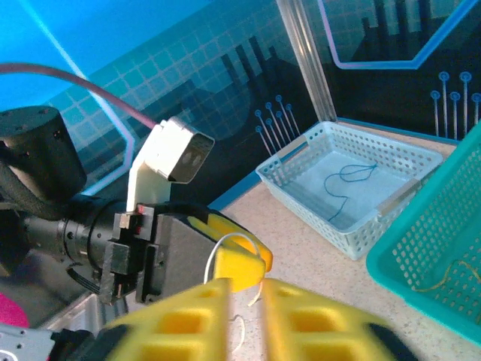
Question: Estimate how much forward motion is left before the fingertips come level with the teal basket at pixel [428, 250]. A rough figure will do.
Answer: 241 mm

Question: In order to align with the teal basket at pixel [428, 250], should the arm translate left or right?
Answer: right

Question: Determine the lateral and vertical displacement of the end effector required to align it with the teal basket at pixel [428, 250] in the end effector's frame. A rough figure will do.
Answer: 246 mm right, 178 mm down

